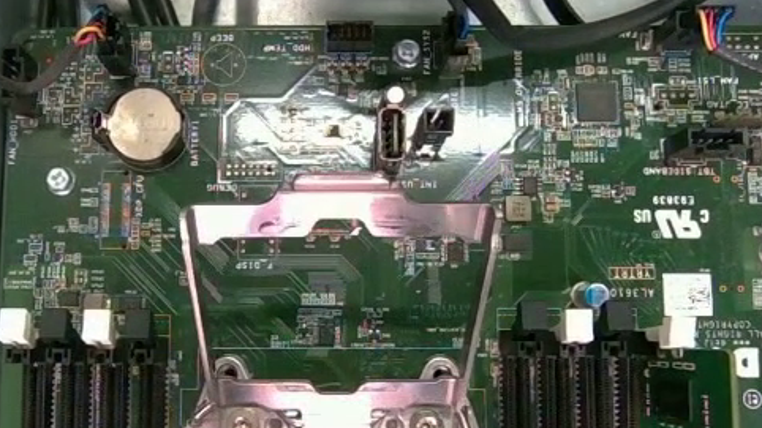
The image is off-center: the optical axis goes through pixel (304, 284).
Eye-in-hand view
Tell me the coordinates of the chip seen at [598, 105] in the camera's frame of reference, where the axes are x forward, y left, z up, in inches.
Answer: (6.7, -3.2, 1.9)
